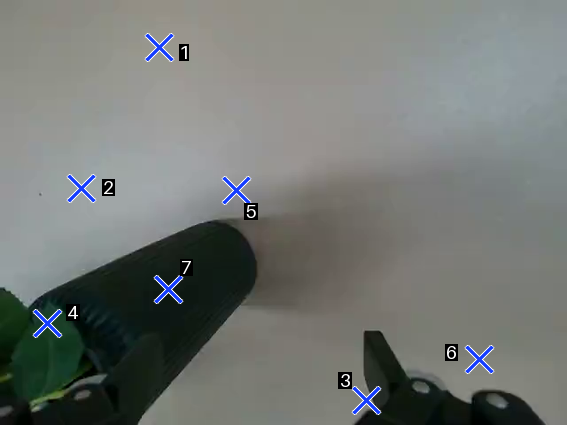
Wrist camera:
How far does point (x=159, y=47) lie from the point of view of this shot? About 13.5 inches
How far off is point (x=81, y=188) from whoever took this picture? About 15.9 inches
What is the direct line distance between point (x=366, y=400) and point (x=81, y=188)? About 15.8 inches
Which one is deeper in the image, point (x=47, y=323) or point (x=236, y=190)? Point (x=236, y=190)
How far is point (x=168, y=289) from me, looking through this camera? About 9.3 inches
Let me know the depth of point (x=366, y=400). About 14.2 inches
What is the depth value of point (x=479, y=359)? About 12.6 inches
